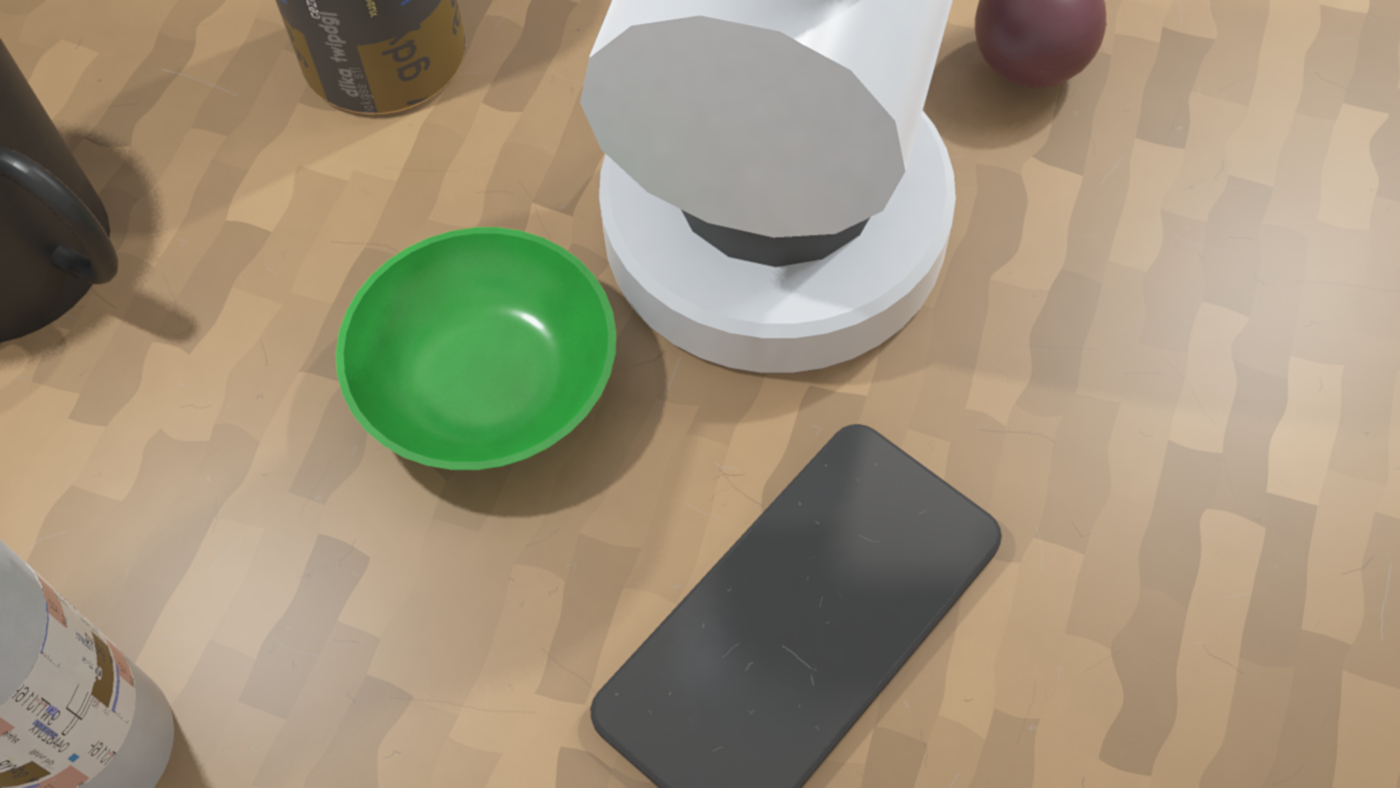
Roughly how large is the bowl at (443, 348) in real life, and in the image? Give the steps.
True span ≈ 10.6 cm
Endpoints: (336, 348), (614, 348)
Span in pixels = 614 - 336 = 278 px
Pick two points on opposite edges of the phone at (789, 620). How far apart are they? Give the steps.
True span ≈ 7.5 cm
Endpoints: (719, 559), (876, 697)
Span in pixels = √((876 - 719)² + (697 - 559)²) = 209 px
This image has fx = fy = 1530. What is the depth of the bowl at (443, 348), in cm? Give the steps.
Depth = focal length · true span / span in pixels = 1530 · 10.6 / 278 = 58.3 cm
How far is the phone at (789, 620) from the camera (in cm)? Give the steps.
Depth = focal length · true span / span in pixels = 1530 · 7.5 / 209 = 54.9 cm
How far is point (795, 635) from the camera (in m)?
0.546
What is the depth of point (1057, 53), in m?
0.633
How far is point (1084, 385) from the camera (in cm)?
60.2
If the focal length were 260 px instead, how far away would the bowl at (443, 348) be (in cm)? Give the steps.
Depth = focal length · true span / span in pixels = 260 · 10.6 / 278 = 9.9 cm
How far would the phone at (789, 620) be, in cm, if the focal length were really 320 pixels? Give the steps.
Depth = focal length · true span / span in pixels = 320 · 7.5 / 209 = 11.5 cm
